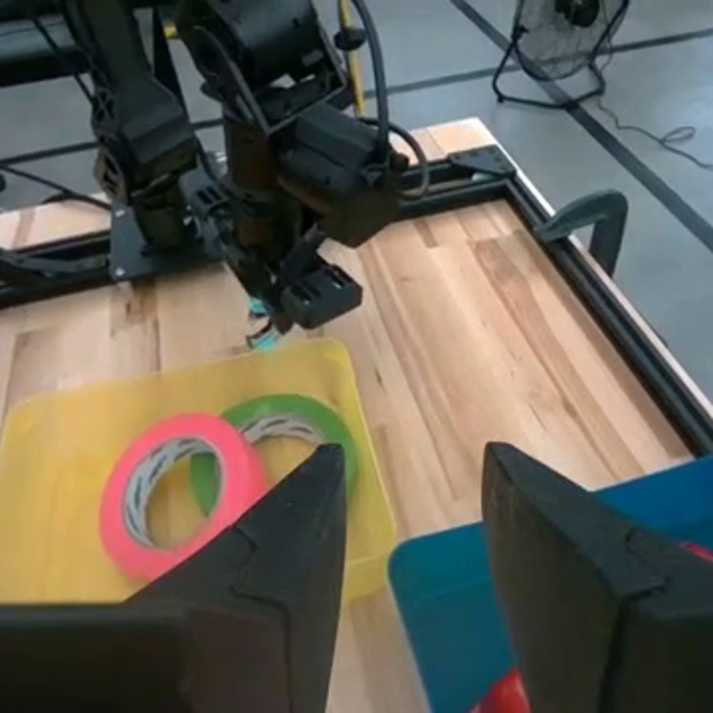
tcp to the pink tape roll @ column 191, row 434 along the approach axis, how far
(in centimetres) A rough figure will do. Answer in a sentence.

The approach-axis offset between the TCP and the pink tape roll is 31 centimeters.

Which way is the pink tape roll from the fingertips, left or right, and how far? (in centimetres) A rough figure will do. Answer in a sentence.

The lateral shift required before the jaws line up with the pink tape roll is 13 centimeters left.

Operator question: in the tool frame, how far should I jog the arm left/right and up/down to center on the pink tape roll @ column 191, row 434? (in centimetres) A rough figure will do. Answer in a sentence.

The alignment correction needed for the pink tape roll @ column 191, row 434 in the gripper's own frame is 13 centimeters left and 15 centimeters down.

